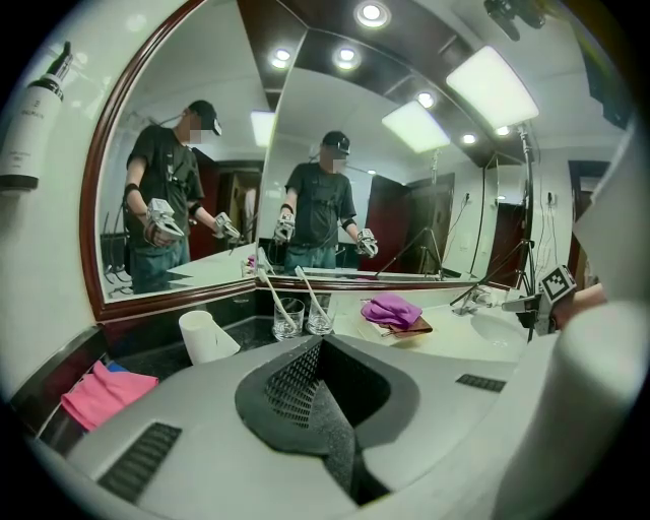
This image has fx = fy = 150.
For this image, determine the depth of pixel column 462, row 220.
~122.1 cm.
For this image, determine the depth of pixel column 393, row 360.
~6.6 cm.
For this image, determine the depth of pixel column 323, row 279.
~47.8 cm.
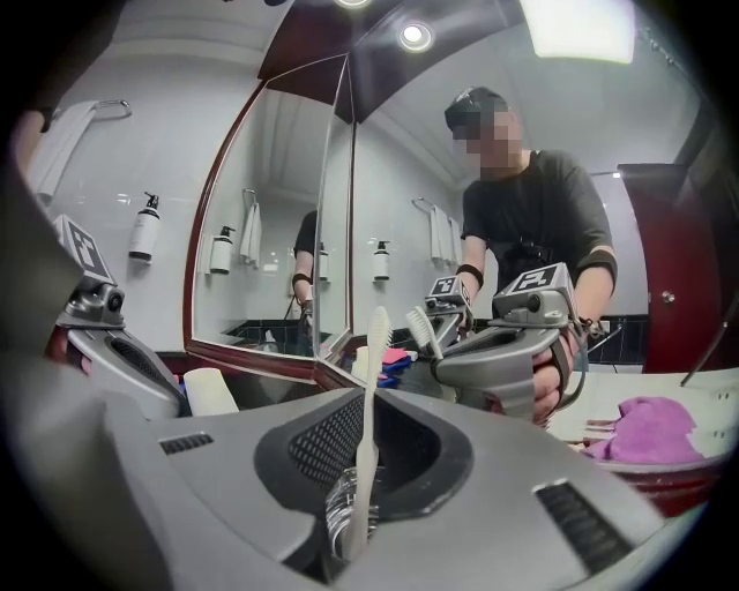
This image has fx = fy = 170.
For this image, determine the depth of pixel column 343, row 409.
~7.9 cm.
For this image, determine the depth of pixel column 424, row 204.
~100.8 cm.
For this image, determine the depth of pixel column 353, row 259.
~66.4 cm.
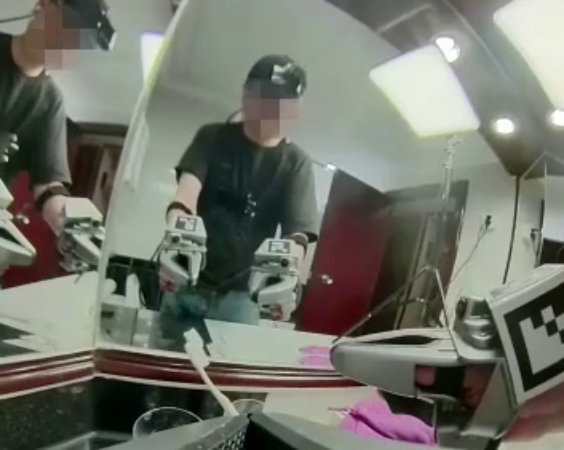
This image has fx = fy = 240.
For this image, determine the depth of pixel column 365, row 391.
~34.6 cm.
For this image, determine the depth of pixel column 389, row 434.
~23.1 cm.
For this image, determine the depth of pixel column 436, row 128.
~101.9 cm.
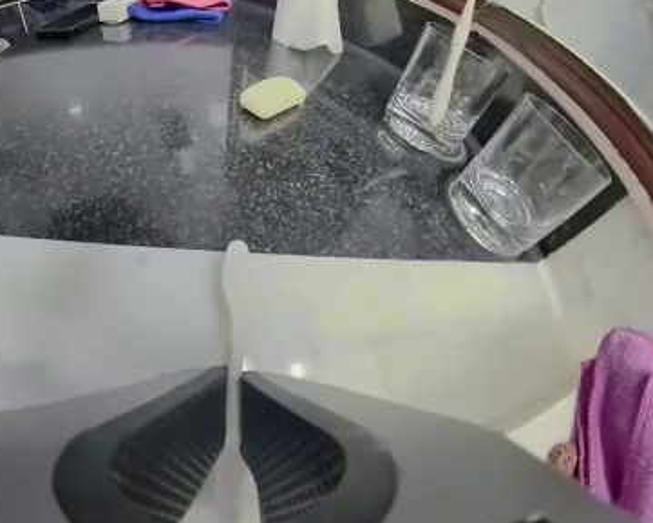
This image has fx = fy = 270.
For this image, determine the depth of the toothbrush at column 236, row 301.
~12.3 cm.
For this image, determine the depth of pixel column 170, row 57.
~20.1 cm.
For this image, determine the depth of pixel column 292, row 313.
~13.1 cm.
